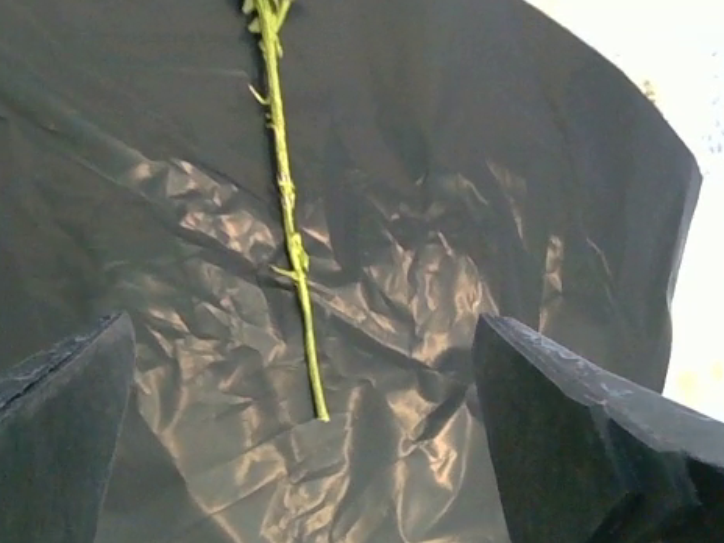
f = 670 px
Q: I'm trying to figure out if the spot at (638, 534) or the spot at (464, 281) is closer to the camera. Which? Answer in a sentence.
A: It looks like the spot at (638, 534) is nearer.
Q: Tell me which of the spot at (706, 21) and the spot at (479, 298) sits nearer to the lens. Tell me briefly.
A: Should be the spot at (479, 298).
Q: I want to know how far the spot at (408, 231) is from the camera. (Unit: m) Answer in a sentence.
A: That's 0.395 m.
